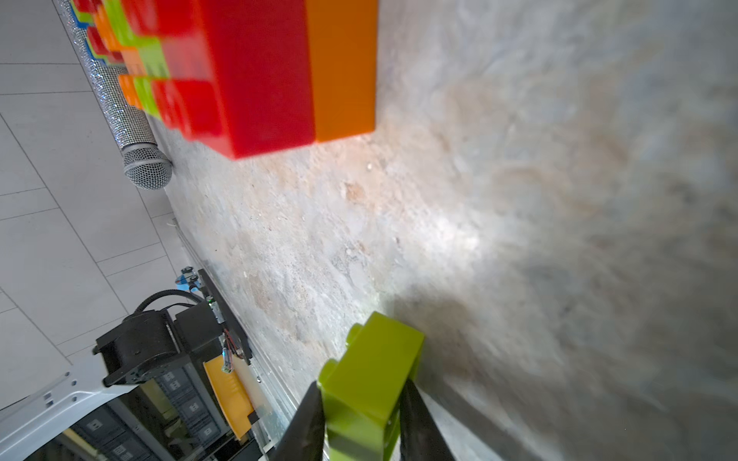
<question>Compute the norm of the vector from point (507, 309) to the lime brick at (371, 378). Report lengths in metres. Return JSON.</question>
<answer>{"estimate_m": 0.04}</answer>
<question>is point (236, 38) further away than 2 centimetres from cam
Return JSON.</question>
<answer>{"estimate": true}</answer>
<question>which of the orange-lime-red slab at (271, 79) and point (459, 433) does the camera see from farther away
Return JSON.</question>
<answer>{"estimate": "point (459, 433)"}</answer>
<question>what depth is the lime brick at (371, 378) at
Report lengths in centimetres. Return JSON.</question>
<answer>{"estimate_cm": 8}</answer>
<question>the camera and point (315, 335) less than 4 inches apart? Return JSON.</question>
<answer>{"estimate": false}</answer>
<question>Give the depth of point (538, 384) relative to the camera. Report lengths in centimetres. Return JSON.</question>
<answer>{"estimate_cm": 6}</answer>
